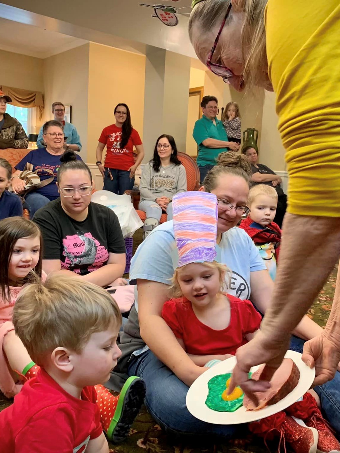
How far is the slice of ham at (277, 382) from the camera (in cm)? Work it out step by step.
Edge pixels: (244, 396), (299, 377)
Real span ≈ 12.3 cm
Span in pixels = √((299 − 244)² + (396 − 377)²) = 58 px
Focal length ≈ 450 px
Depth = focal length × real span / span in pixels = 450 × 12.3 / 58 = 95.4 cm
